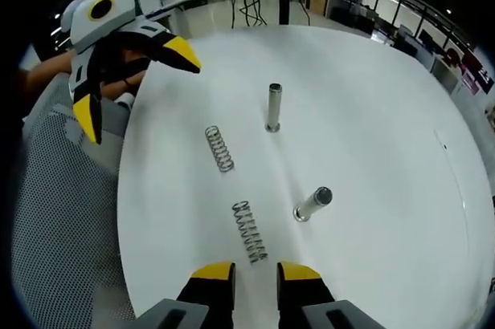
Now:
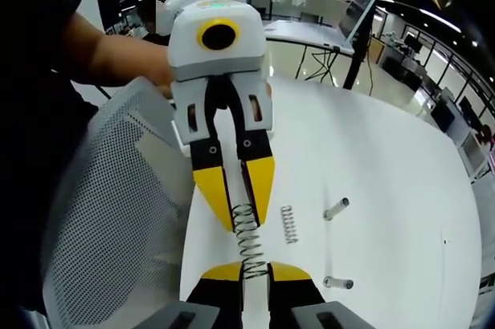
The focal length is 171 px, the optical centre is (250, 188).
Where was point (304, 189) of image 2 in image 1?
[235, 110]
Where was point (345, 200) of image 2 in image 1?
[277, 86]
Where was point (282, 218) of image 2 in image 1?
[212, 147]
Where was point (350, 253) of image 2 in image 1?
[325, 168]
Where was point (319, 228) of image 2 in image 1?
[266, 145]
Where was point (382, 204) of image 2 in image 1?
[351, 107]
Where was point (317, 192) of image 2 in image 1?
[253, 108]
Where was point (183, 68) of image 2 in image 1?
moved
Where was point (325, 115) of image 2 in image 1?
[255, 46]
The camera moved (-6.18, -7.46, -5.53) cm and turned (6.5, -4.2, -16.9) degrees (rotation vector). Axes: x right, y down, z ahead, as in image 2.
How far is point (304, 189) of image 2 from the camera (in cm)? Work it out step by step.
Same point in image 1: (235, 110)
Lens distortion: too large to triangulate
Depth by eye ≈ 25.7 cm
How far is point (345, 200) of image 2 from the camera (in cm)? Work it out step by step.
Same point in image 1: (277, 86)
Lens distortion: too large to triangulate
Depth by eye ≈ 18.6 cm
